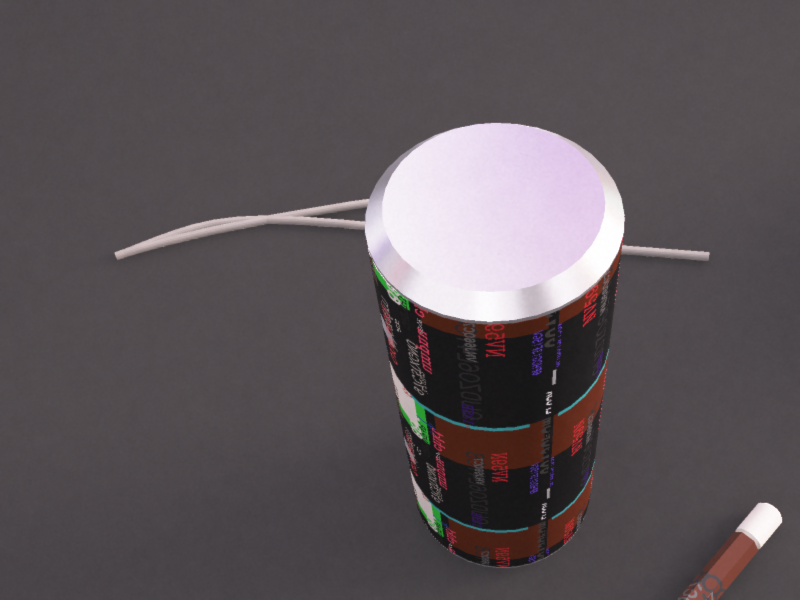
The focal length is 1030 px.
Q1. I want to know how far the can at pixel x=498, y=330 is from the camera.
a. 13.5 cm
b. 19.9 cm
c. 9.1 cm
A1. b

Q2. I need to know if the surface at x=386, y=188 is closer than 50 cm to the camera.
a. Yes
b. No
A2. a

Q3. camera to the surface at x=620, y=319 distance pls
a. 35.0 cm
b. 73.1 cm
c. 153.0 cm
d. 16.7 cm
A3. a

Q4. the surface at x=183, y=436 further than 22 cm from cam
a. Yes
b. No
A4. a

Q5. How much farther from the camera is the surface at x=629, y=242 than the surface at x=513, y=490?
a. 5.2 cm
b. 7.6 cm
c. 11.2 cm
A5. c

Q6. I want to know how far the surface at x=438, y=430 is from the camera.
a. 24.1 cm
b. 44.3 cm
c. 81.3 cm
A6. a

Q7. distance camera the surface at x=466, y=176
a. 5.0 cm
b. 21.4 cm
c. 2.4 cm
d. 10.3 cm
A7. b

